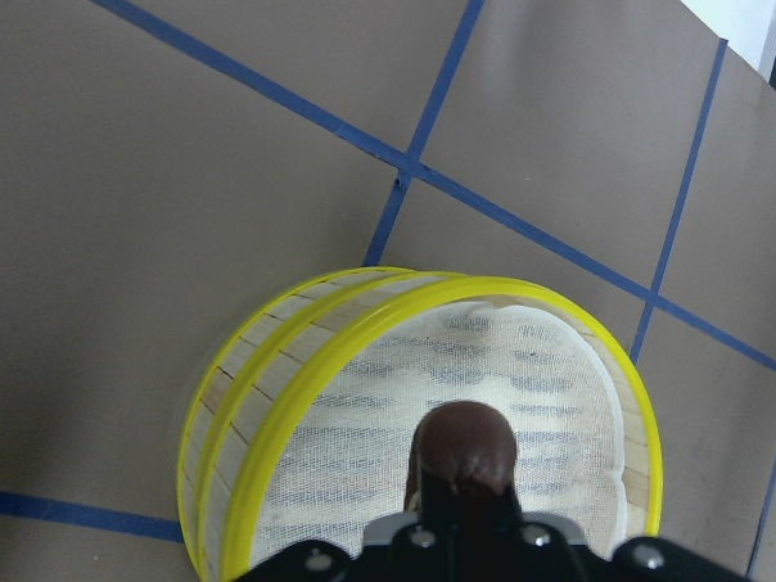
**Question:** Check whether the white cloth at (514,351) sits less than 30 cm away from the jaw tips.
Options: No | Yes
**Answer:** Yes

